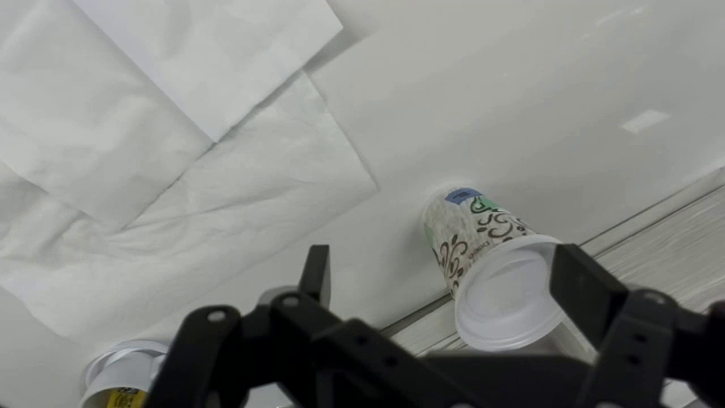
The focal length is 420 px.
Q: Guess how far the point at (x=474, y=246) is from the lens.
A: roughly 11.2 inches
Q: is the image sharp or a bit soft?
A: It's a bit soft, with the black gripper parts up close looking blurry.
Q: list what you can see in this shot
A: White napkins or sheets, a patterned cup-like container with a white top, part of another white-topped container with a yellow label, a pale surface and the black gripper.
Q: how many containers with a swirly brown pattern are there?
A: There's one.
